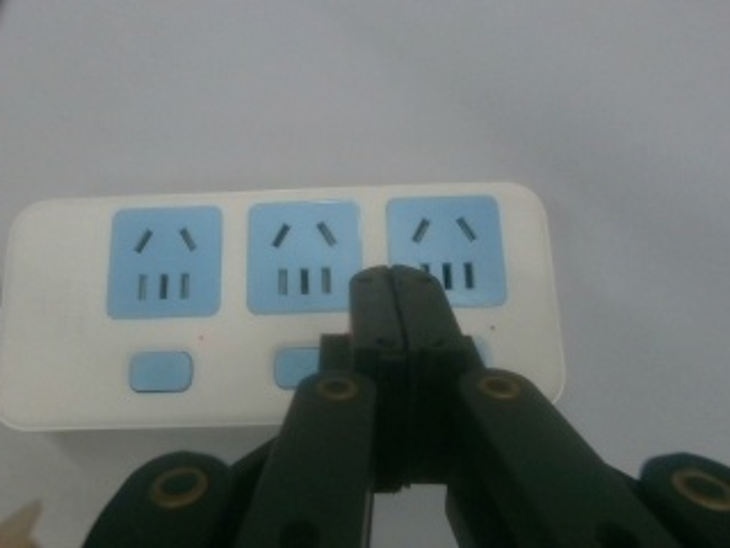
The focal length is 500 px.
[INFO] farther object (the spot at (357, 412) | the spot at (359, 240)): spot at (359, 240)
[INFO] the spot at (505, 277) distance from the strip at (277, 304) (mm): 68
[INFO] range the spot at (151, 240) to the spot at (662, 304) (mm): 176
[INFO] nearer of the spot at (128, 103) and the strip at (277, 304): strip at (277, 304)
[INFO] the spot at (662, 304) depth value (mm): 181
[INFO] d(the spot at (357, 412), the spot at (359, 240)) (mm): 87
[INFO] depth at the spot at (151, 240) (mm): 149
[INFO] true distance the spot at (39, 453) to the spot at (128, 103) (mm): 132
